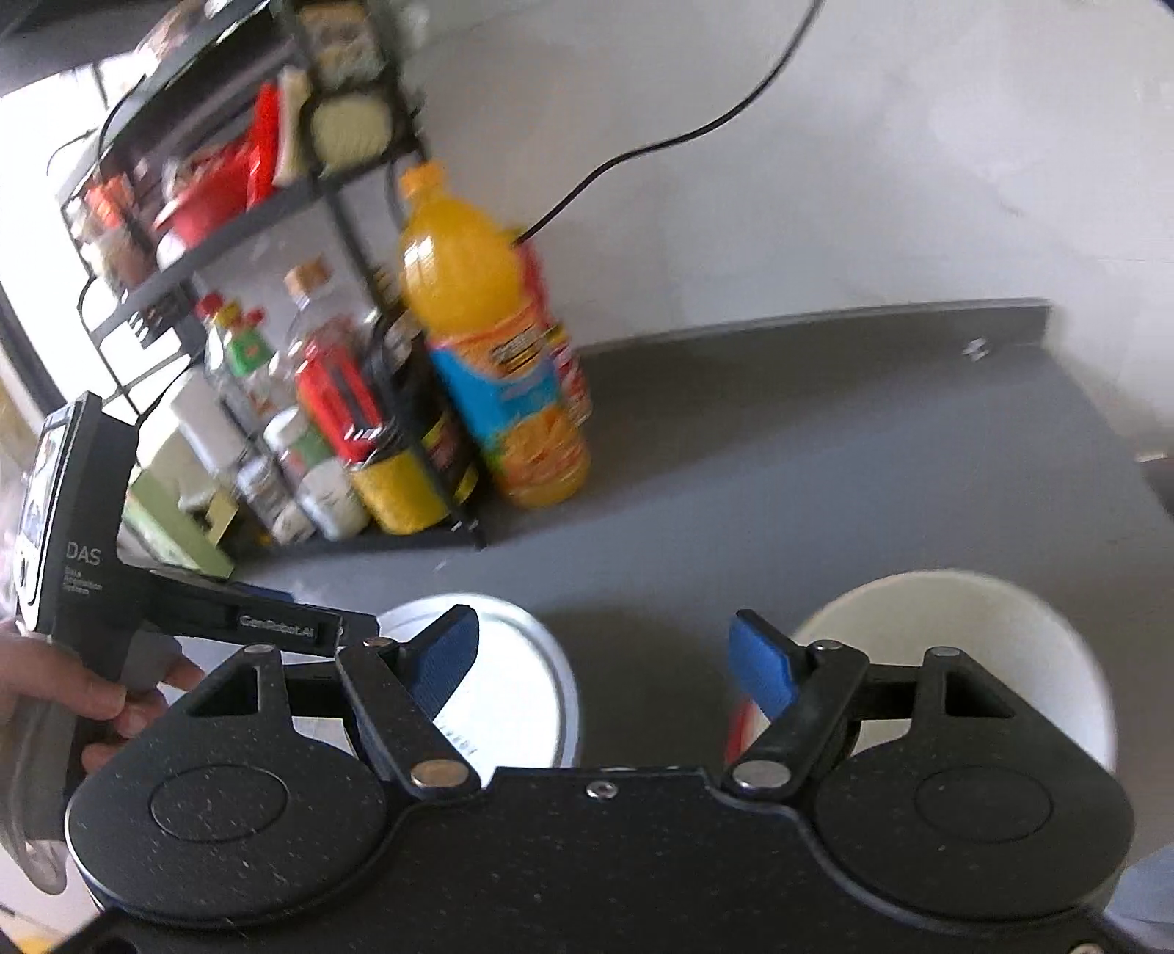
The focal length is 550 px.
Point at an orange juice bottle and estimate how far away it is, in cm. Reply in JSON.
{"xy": [462, 273], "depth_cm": 33.5}
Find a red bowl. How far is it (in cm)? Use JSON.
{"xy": [213, 200], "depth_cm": 29.9}
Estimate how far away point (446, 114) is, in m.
0.401
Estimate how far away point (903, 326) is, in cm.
47.7
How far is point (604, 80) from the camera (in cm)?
37.4
